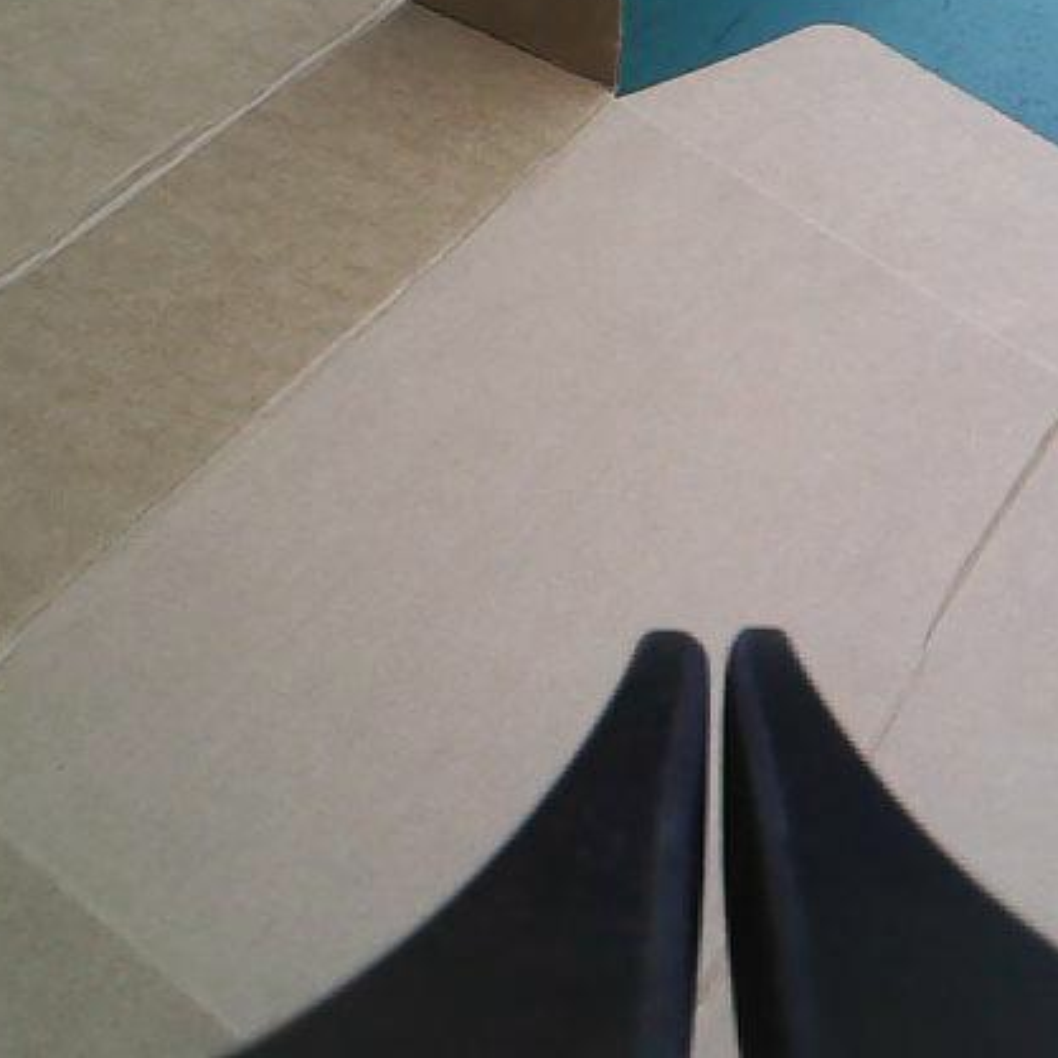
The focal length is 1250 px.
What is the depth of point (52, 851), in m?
0.28
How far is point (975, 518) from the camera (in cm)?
36.4
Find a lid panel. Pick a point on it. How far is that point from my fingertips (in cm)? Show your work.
Where the fingertips would meet: pixel (708, 719), depth ≈ 12.2 cm
Lid panel: pixel (650, 424), depth ≈ 36.6 cm
Ahead = object depth - fingertip depth = 36.6 - 12.2 = 24.4 cm
Right of the fingertips ≈ -1.4 cm
Down from the fingertips ≈ -2.2 cm
Total distance = √(ahead² + right² + down²) = √(24.4² + (-1.4)² + (-2.2)²) = 24.5 cm
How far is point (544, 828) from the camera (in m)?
0.08
